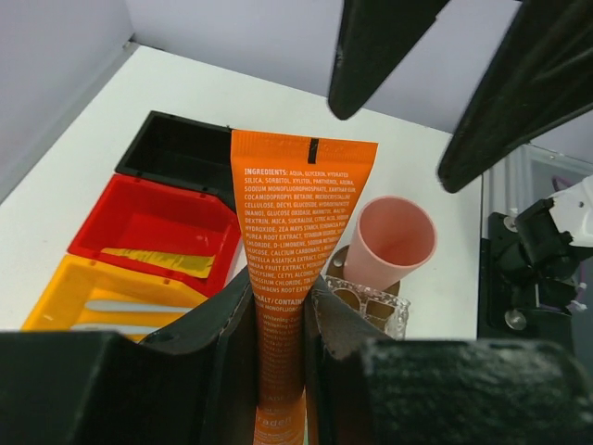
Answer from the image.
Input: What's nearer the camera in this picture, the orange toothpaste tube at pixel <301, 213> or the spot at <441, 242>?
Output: The closer one is the orange toothpaste tube at pixel <301, 213>.
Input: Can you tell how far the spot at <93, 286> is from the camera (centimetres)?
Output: Roughly 46.5 centimetres.
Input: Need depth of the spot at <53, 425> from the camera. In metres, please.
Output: About 0.029 metres.
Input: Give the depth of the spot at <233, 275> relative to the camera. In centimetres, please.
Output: I'd estimate 50.7 centimetres.
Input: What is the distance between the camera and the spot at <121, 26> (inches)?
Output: Maybe 28.0 inches.
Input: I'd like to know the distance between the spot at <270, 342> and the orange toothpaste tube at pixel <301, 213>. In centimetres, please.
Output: Somewhere around 4.0 centimetres.
